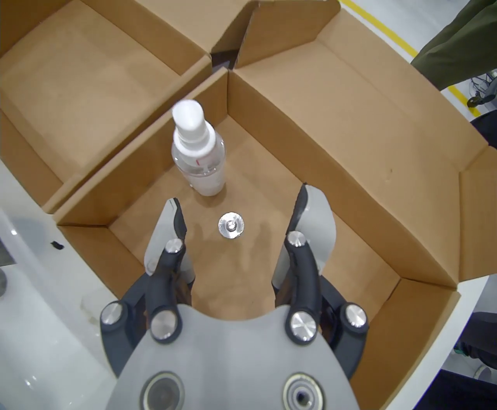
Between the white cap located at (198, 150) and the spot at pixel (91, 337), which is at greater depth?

The spot at pixel (91, 337).

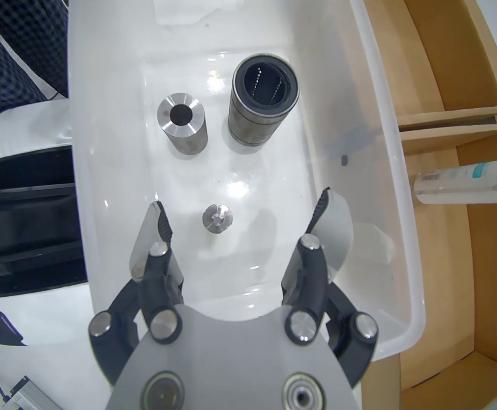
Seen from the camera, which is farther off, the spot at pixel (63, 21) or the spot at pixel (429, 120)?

The spot at pixel (63, 21).

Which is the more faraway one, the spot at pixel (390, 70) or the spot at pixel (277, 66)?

The spot at pixel (390, 70).

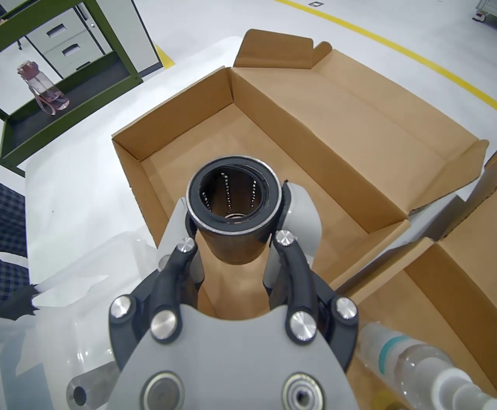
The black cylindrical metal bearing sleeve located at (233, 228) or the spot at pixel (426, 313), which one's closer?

The black cylindrical metal bearing sleeve located at (233, 228).

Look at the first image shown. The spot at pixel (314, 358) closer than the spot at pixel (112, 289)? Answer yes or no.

Yes.

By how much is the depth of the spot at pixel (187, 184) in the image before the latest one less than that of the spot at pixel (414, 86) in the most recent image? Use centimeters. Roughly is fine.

86 cm.

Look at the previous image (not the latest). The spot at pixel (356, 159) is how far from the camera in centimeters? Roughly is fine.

14 cm.

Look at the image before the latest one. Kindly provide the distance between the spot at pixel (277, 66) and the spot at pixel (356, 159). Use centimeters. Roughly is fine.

10 cm.

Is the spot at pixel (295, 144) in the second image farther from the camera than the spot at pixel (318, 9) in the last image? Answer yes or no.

No.

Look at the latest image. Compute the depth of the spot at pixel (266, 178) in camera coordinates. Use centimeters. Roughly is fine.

11 cm.

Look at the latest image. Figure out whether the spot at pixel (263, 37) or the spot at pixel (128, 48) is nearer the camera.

The spot at pixel (263, 37).

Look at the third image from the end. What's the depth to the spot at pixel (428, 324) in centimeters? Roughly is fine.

16 cm.

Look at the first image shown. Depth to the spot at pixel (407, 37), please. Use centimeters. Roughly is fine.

118 cm.

